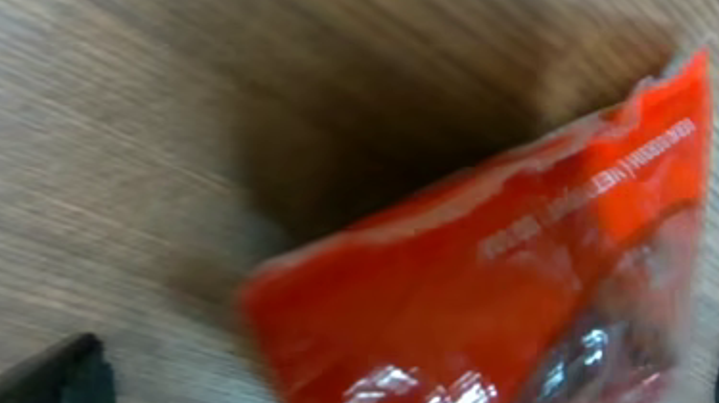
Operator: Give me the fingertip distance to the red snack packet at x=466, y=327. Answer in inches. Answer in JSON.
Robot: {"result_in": 0.6}
